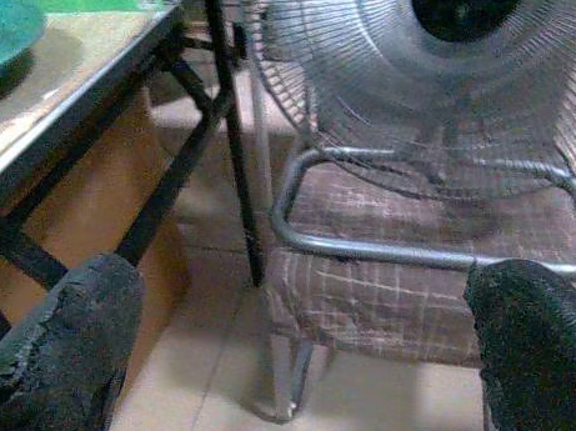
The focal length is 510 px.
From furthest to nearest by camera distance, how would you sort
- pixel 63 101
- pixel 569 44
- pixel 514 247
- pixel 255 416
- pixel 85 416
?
pixel 255 416 > pixel 514 247 > pixel 569 44 > pixel 63 101 > pixel 85 416

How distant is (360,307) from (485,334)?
1.543 ft

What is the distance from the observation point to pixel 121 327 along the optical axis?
0.280 feet

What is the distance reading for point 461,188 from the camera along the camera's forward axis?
55.3cm

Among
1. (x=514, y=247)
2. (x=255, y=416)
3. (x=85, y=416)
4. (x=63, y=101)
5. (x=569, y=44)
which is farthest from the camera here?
(x=255, y=416)

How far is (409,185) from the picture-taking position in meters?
0.577

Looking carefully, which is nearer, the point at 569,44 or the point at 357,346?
the point at 569,44

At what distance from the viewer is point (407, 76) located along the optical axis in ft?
1.585

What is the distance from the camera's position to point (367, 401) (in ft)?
2.703

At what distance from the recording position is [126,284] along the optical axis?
8.9 centimetres

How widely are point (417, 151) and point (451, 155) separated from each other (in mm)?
35

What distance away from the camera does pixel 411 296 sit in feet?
1.710

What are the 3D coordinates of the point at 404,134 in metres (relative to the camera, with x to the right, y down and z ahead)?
(0.122, -0.085, 0.538)

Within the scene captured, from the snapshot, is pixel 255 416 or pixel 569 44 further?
pixel 255 416

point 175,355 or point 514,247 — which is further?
point 175,355

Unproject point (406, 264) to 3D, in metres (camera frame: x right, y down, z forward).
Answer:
(0.124, 0.052, 0.529)

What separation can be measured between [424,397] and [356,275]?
392 millimetres

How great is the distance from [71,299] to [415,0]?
430 mm

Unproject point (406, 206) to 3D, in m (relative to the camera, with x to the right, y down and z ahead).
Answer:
(0.142, -0.010, 0.606)

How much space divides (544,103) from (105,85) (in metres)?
0.371

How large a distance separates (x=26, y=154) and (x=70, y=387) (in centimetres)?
27.7

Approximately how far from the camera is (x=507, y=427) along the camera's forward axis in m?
0.085

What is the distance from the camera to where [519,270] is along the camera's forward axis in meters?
0.086
